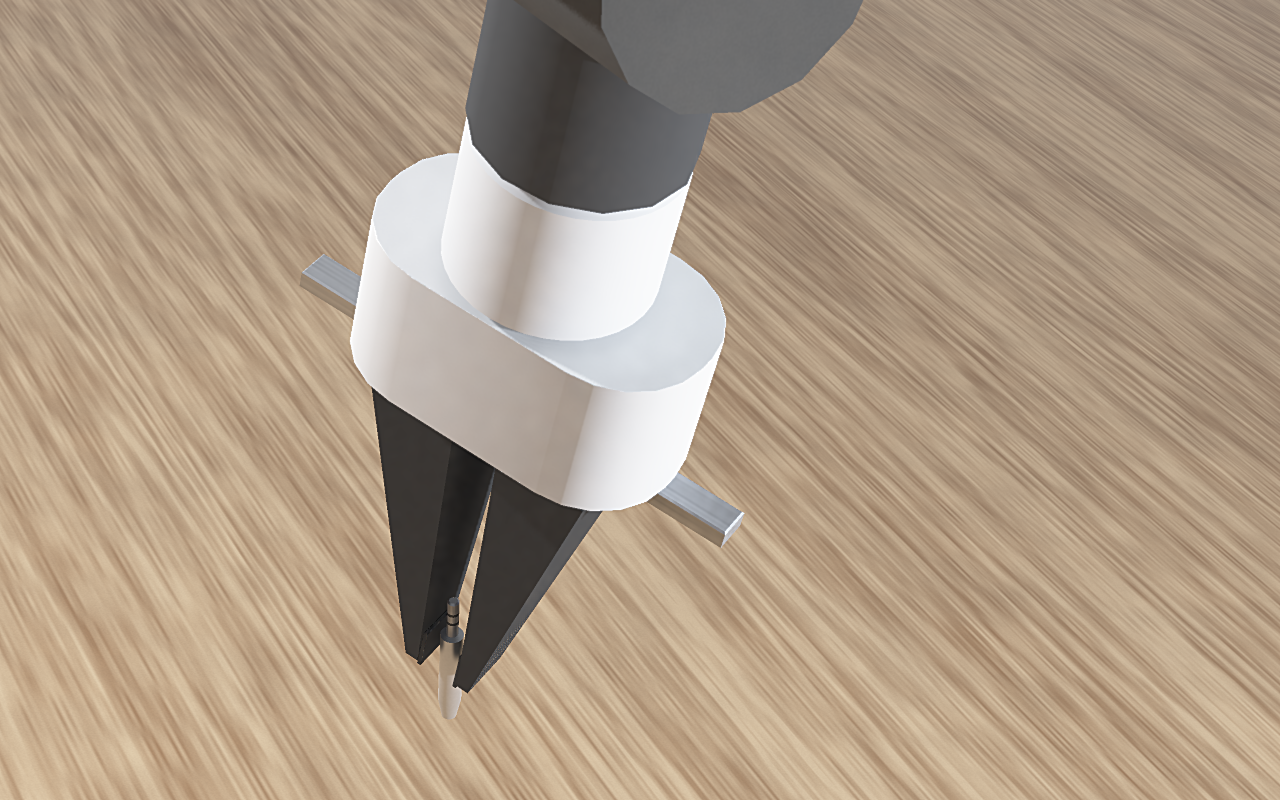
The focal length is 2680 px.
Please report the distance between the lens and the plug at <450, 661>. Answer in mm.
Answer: 764 mm.
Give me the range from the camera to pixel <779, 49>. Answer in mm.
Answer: 563 mm.
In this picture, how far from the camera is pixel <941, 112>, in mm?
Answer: 1917 mm.
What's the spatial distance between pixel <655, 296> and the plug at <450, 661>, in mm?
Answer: 162 mm.
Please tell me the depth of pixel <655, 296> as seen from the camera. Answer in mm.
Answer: 650 mm.
